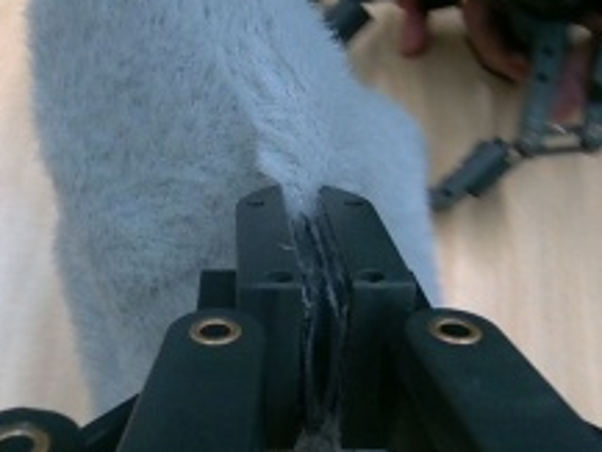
Can you tell me whether the point at <459, 278> or the point at <217, 170> is closer to the camera?
The point at <217, 170>
Say whether the point at <223, 417> sits closer to the lens than the point at <389, 92> does. Return a boolean.
True
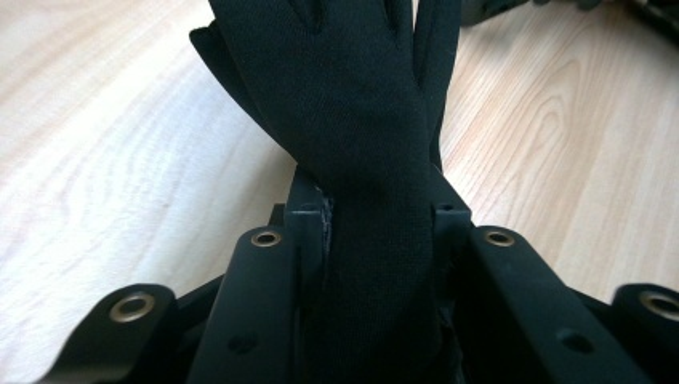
Can you tell me whether the point at <15, 192> or the point at <630, 234> is closer to the camera?
The point at <15, 192>
Say whether the point at <450, 56> sits closer to the lens than the point at <266, 256> does. Return a boolean.
False
